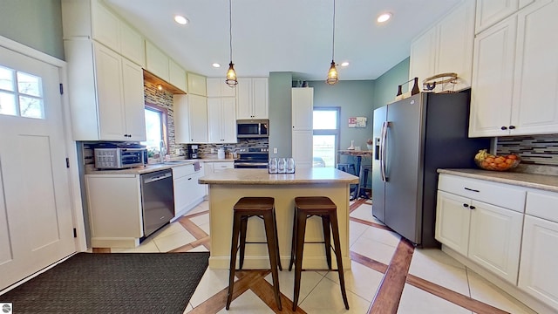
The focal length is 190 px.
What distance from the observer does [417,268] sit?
185cm

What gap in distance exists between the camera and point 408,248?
7.28 ft

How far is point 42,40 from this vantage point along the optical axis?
6.06ft

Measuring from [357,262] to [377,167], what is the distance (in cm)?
147

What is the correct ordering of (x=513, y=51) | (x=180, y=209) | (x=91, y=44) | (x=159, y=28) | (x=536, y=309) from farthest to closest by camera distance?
(x=180, y=209)
(x=159, y=28)
(x=91, y=44)
(x=513, y=51)
(x=536, y=309)

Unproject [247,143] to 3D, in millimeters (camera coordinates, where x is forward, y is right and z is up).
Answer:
(4578, -759, 322)

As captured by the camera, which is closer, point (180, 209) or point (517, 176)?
point (517, 176)

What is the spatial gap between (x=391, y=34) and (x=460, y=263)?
114 inches

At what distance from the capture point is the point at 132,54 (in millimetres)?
2537

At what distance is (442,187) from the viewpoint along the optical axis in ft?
6.74

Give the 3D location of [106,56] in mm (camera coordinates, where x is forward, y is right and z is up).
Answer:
(2174, -1949, 1140)

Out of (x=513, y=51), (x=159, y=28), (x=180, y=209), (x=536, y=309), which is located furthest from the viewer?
(x=180, y=209)

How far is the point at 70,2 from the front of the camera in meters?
1.99

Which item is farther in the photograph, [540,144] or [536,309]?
[540,144]

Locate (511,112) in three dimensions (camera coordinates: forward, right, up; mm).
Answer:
(1725, 2087, 395)

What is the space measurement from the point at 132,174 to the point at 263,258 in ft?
5.87

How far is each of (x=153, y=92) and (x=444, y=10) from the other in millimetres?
4386

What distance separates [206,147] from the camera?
15.1ft

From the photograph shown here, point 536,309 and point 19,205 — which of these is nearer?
point 536,309

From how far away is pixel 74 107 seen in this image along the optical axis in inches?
82.0

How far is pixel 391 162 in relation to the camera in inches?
98.7

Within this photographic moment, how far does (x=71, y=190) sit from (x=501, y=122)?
174 inches

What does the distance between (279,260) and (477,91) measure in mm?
2643
